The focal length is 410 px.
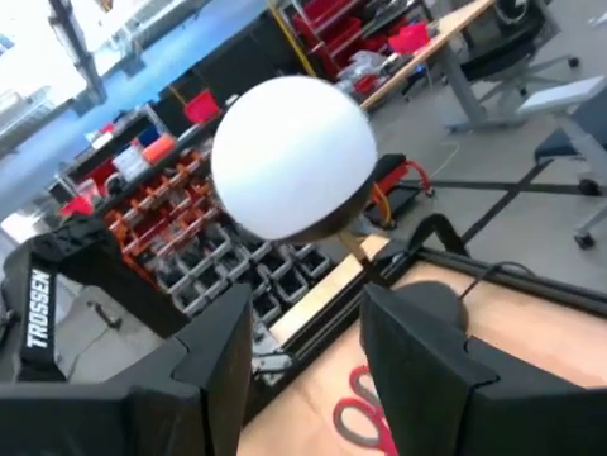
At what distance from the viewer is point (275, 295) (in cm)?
233.7

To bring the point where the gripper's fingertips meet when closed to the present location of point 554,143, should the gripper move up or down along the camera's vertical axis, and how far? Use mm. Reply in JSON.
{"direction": "up", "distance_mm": 320}

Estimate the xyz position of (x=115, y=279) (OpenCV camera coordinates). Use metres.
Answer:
(-0.248, 0.068, 0.516)

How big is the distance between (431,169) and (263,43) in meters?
2.407

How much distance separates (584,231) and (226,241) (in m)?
1.603

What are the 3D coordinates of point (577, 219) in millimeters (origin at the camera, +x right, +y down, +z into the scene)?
(1137, -34, 1810)

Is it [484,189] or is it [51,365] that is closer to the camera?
[51,365]

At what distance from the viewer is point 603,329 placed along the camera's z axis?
44.9cm

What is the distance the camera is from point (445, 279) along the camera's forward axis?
25.37 inches

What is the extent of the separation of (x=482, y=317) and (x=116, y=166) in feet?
6.455

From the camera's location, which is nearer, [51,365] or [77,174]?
[51,365]

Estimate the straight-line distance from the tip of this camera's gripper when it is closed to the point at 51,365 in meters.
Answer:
0.344

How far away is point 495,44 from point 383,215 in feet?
4.645

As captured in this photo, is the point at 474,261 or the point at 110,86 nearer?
the point at 474,261

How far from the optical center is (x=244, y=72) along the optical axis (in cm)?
433.4

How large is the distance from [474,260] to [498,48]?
271.7 cm

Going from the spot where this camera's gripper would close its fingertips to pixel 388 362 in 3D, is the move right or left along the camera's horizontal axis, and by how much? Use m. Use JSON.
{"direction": "right", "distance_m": 0.018}

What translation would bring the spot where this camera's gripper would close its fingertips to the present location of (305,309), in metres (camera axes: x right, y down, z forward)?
(0.002, 0.142, 0.701)

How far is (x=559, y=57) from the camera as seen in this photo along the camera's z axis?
3147 mm

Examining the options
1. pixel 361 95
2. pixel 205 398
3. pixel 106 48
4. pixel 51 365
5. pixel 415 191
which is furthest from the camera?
pixel 106 48

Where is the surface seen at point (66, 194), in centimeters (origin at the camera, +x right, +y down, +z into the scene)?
(-225.9, -32.0, 367.1)

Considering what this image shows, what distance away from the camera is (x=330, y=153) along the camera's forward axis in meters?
0.432

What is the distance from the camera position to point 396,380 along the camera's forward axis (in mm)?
84

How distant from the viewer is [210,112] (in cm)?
219.0

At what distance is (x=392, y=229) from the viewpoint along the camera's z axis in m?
2.641

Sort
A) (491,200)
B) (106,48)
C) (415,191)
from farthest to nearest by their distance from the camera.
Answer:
(106,48) → (415,191) → (491,200)

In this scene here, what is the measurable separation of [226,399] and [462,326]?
52.8 centimetres
